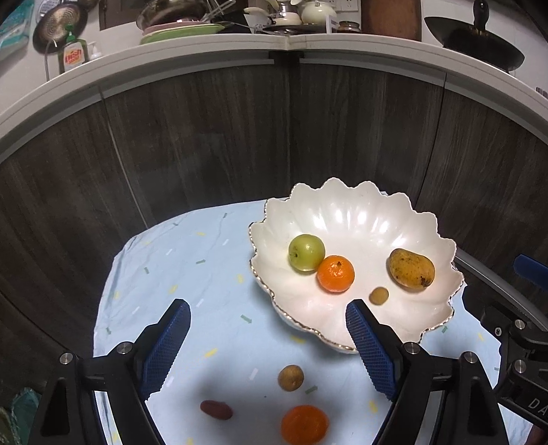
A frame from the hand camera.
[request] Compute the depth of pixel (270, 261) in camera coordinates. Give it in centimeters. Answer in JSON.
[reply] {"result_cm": 28.7}
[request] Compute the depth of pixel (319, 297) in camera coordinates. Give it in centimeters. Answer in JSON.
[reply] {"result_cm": 27.2}
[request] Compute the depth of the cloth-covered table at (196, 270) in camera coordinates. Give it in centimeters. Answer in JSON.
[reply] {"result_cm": 31.6}
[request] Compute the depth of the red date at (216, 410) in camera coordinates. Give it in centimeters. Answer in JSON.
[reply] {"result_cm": 16.0}
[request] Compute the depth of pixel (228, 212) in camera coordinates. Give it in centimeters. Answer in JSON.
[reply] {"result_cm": 42.4}
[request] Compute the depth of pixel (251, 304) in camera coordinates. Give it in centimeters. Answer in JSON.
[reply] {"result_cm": 27.5}
